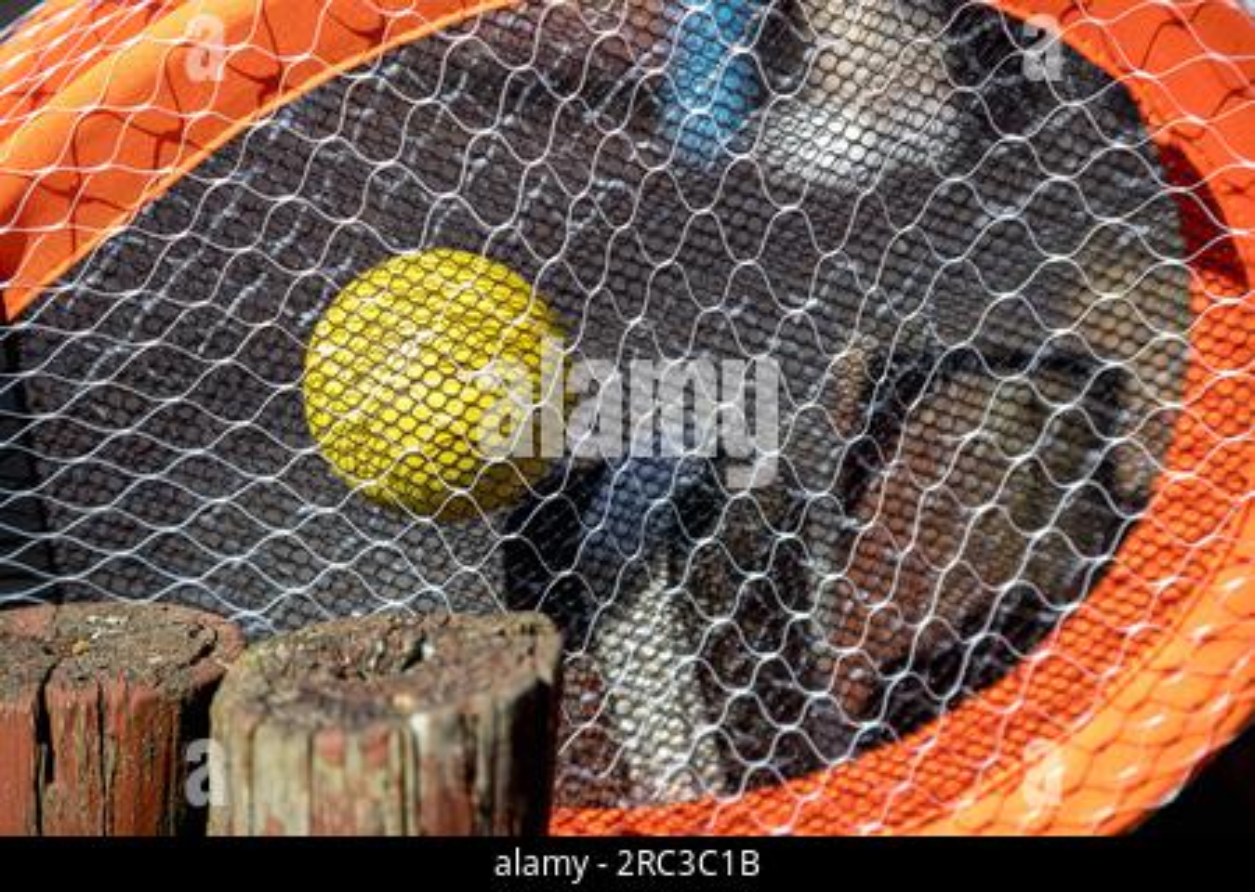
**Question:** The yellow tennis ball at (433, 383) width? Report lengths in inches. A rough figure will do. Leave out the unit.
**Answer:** 3

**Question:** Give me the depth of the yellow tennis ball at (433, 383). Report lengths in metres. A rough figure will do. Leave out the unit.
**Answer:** 0.65

